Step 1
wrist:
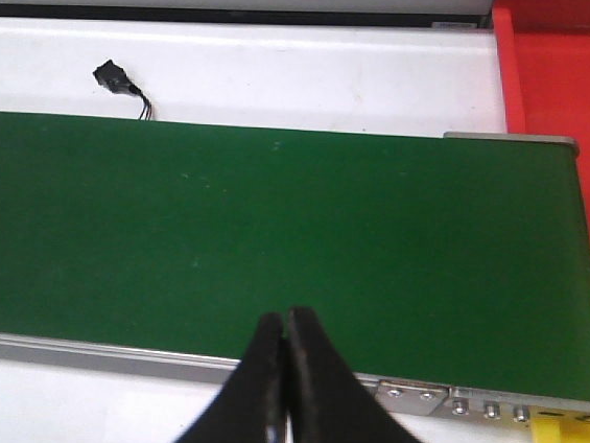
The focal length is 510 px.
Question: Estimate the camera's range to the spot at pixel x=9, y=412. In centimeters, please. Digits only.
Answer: 32.3

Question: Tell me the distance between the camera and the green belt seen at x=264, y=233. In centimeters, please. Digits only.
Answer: 29.2

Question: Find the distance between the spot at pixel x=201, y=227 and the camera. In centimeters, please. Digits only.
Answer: 29.5

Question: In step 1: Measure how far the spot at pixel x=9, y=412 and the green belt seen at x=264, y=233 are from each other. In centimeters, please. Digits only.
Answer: 19.9

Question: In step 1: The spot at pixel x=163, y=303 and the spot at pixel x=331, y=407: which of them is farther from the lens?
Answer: spot at pixel x=163, y=303

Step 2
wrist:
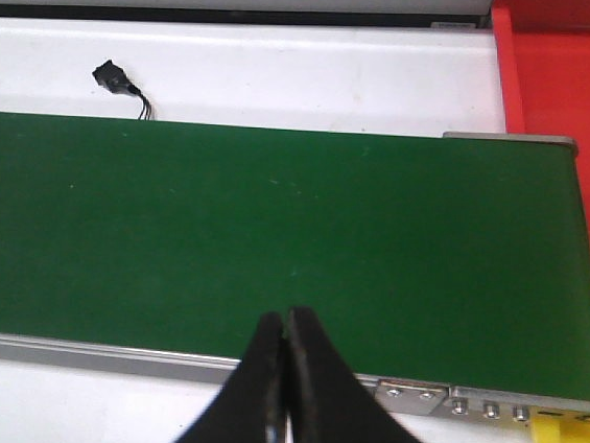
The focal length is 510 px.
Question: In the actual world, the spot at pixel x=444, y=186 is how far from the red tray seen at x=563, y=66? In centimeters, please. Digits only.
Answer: 21.2

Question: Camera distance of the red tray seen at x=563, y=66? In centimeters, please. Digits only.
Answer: 42.6

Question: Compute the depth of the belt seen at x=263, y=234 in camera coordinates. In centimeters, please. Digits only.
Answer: 29.1

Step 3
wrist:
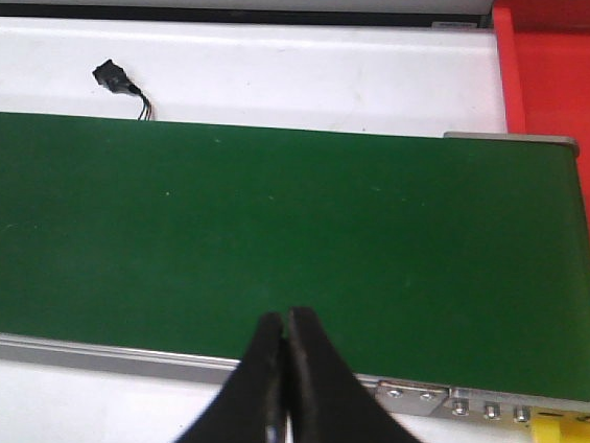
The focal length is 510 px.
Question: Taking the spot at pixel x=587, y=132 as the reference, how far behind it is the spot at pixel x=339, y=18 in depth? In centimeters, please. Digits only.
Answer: 7.5

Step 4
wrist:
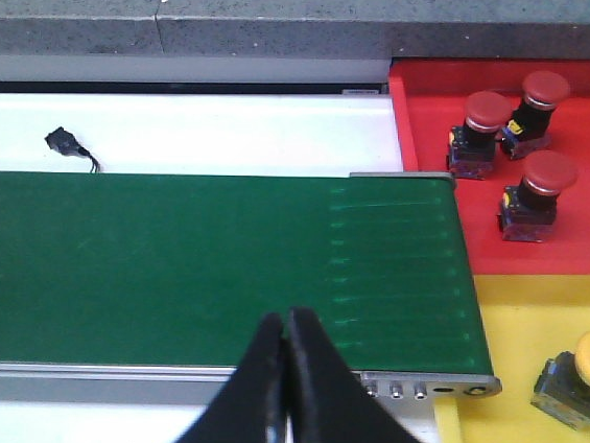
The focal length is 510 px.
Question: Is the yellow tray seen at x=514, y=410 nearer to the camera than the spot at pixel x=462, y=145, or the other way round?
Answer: yellow tray seen at x=514, y=410

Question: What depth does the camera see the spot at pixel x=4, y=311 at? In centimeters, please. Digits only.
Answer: 32.1

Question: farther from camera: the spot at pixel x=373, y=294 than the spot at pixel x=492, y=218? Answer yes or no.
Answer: no

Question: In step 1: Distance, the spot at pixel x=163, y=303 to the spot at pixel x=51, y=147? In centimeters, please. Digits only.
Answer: 13.5

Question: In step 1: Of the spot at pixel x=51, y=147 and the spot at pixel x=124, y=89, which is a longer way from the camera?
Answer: spot at pixel x=124, y=89

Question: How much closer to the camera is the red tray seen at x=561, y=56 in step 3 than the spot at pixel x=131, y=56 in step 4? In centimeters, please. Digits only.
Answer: 8.2

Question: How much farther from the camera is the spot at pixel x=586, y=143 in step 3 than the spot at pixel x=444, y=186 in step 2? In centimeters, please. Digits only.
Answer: 8.8

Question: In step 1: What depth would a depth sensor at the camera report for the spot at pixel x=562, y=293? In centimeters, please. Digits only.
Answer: 26.8

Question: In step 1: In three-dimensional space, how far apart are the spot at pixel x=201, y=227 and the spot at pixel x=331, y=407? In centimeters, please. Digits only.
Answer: 22.8

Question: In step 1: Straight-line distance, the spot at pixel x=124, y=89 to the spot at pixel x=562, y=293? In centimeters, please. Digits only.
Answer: 36.0

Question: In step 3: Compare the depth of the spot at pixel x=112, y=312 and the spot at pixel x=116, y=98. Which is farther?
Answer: spot at pixel x=116, y=98

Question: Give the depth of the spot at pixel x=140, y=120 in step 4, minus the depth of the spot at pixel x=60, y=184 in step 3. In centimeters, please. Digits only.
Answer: 21.2

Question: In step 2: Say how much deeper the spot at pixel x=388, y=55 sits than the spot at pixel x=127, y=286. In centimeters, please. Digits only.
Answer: 16.4

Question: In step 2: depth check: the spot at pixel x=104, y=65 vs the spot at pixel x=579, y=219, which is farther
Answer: spot at pixel x=104, y=65

